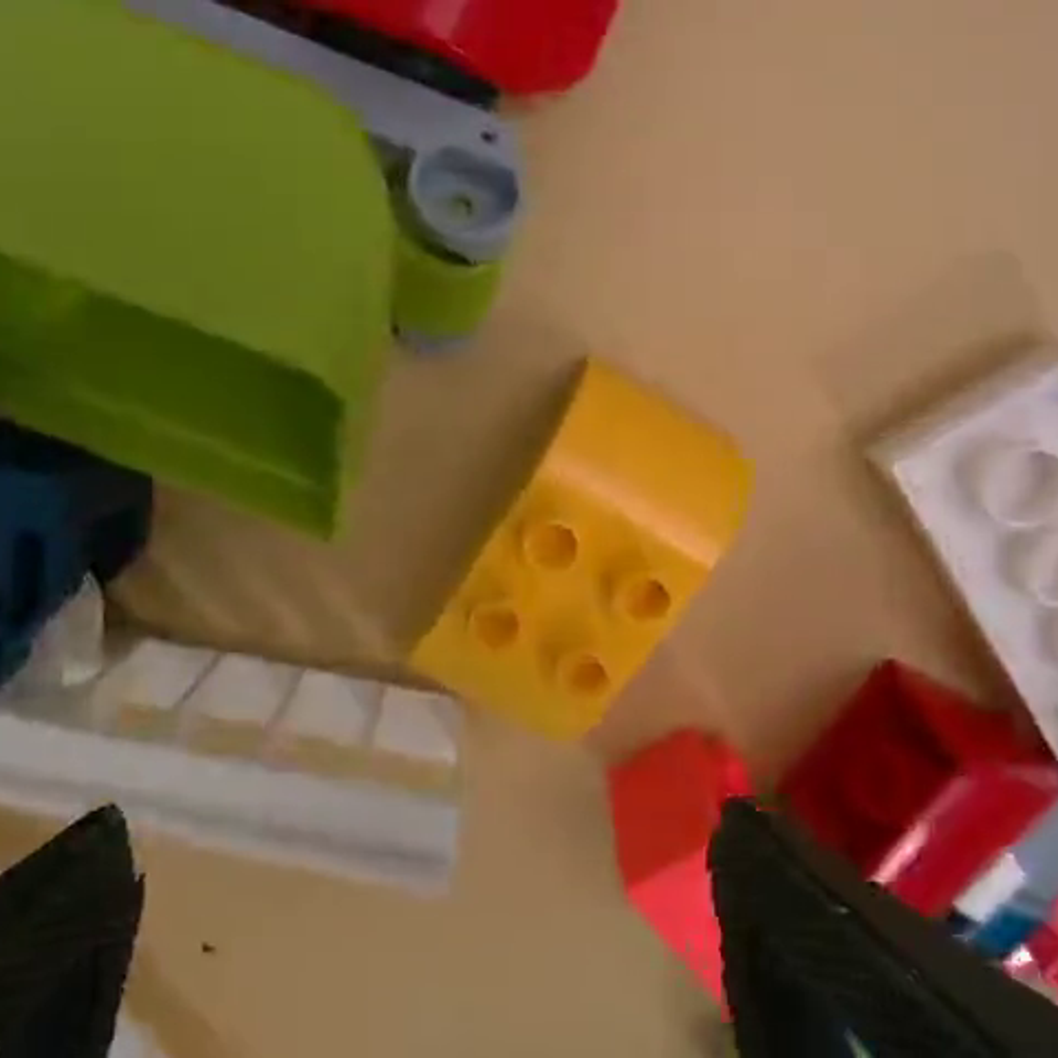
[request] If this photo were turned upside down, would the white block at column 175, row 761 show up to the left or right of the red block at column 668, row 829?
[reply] right
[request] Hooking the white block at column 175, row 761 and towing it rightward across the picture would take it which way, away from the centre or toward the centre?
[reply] toward the centre
